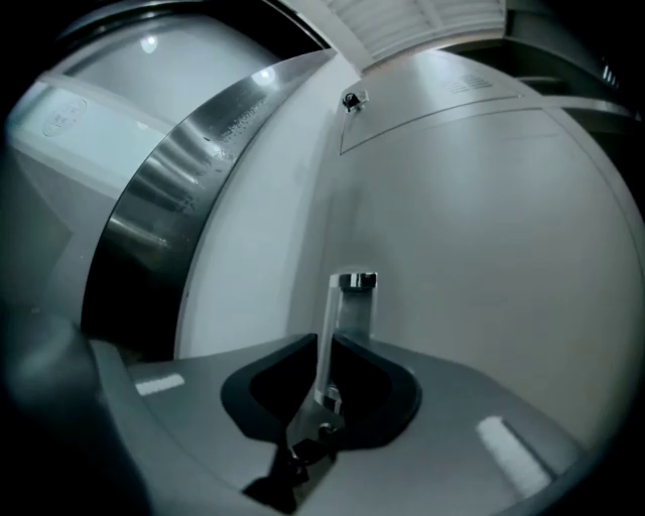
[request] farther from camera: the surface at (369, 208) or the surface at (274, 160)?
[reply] The surface at (274, 160).
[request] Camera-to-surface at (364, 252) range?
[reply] 128 millimetres.
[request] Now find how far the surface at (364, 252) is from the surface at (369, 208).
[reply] 43 millimetres.
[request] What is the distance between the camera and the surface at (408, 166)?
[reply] 122 millimetres.
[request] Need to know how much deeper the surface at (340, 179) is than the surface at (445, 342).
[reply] 87 millimetres.
